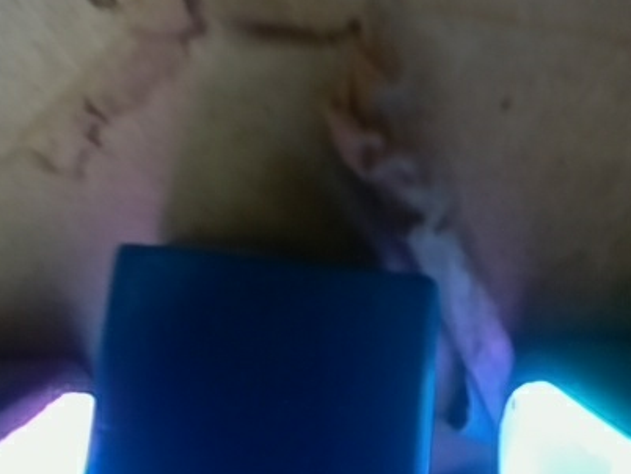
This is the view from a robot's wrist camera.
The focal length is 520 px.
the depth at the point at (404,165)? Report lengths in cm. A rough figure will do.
Close to 7 cm.
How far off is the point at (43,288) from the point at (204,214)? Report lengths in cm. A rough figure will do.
3 cm
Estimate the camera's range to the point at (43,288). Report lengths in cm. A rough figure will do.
8 cm from the camera.
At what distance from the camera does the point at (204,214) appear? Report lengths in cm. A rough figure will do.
About 7 cm from the camera.
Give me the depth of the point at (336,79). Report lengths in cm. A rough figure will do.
Roughly 7 cm from the viewpoint.
